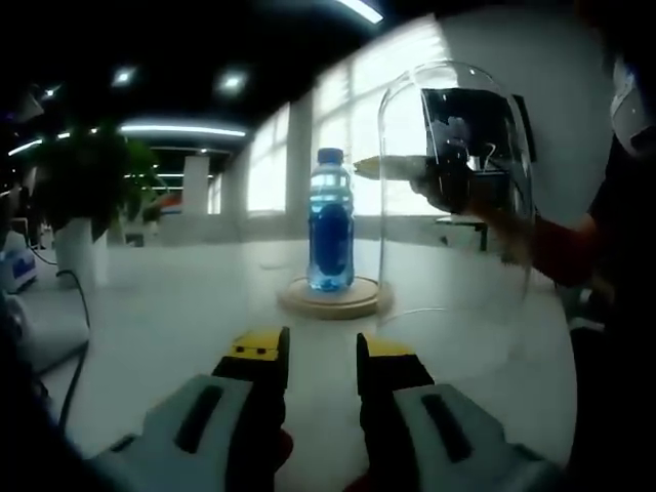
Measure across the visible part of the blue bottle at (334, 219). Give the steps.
Actual size ≈ 6.2 cm
Endpoints: (310, 219), (353, 219)
Size in pixels = 353 − 310 = 43 px
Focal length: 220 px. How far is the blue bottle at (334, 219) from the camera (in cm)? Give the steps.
Distance from the camera = focal length × actual size / size in pixels = 220 × 6.2 / 43 = 31.7 cm
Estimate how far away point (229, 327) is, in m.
0.238
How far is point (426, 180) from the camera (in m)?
0.308
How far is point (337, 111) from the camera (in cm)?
197.6
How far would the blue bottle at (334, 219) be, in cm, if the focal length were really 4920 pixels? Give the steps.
Distance from the camera = focal length × actual size / size in pixels = 4920 × 6.2 / 43 = 709.4 cm
